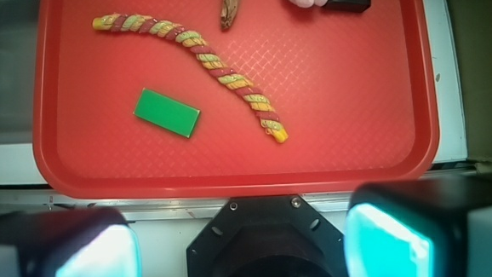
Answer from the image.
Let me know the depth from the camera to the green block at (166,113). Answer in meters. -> 0.271
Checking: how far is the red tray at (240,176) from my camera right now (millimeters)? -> 278
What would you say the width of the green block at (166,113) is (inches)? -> 1.2
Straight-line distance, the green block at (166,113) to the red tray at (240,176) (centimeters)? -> 9.5
